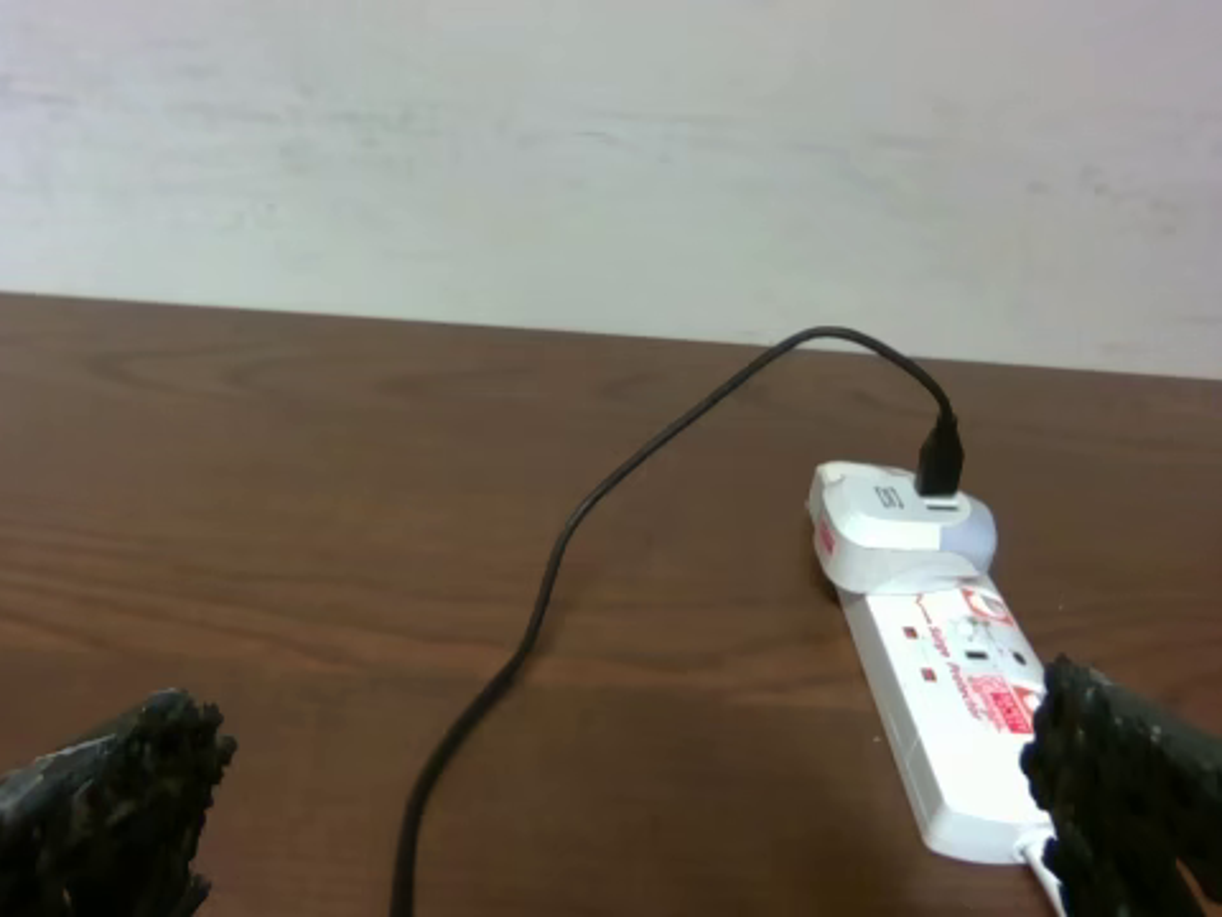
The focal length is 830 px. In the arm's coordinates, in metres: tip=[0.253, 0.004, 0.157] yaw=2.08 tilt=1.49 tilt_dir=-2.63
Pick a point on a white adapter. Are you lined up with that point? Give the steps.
White adapter: at (902, 546)
Going straight down, the gripper lands: below the picture
Gap right in the picture ≈ 0.127 m
Gap up in the picture ≈ 0.206 m
Picture right, in the arm's axes = (cos(yaw), sin(yaw)) = (cos(2.08), sin(2.08)) = (-0.487, 0.873)
Picture up, in the arm's axes = (-sin(yaw), cos(yaw)) = (-0.873, -0.487)
Move = gap right × picture right + gap up × picture up = 0.127 × (-0.487, 0.873) + 0.206 × (-0.873, -0.487) = (-0.242, 0.011) m
Target = tip + move = (0.253, 0.004) + (-0.242, 0.011) = (0.011, 0.015) m
Distance to move = √((-0.242)² + 0.011²) = 0.242 m
Lined up (within 0.02 m)? 0.242 ≥ 0.02, so no
